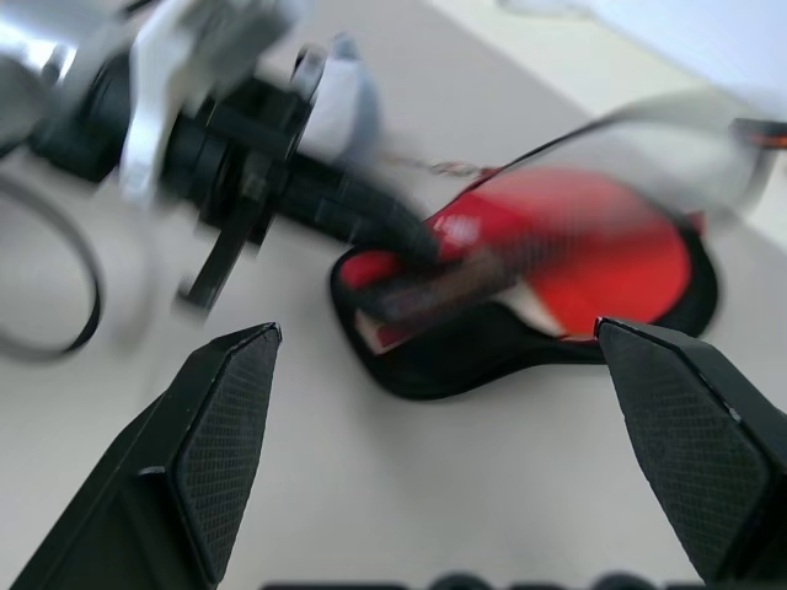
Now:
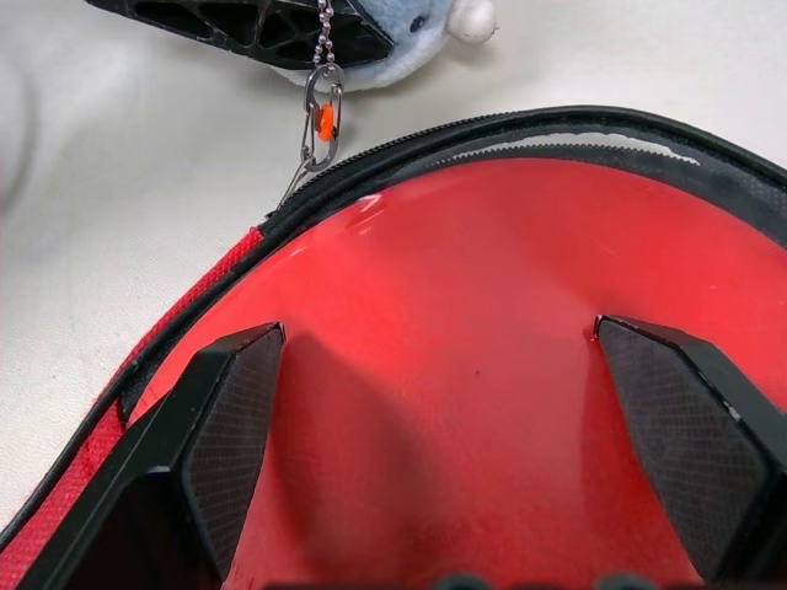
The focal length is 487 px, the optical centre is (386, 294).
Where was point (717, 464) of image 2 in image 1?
on the gripper
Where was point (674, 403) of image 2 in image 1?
on the gripper
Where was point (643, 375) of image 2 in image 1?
on the gripper
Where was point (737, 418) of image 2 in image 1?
on the gripper
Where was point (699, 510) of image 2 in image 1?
on the gripper
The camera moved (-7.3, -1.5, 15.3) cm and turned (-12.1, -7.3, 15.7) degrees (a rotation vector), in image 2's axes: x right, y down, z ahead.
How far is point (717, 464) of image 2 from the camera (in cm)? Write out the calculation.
In image 1: it moves with the camera, so can't triangulate
Depth ≈ 6.6 cm
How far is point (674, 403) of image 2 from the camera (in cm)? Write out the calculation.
In image 1: it moves with the camera, so can't triangulate
Depth ≈ 7.4 cm
